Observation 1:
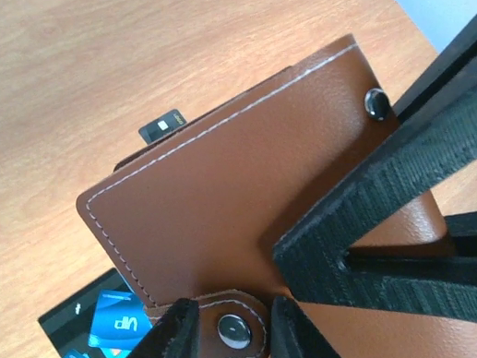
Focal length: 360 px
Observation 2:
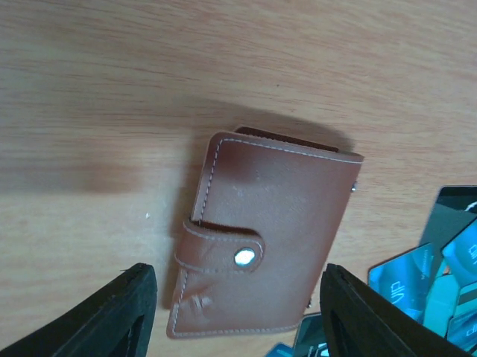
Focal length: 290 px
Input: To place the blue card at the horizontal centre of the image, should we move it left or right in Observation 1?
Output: right
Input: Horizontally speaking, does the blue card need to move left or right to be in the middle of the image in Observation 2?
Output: left
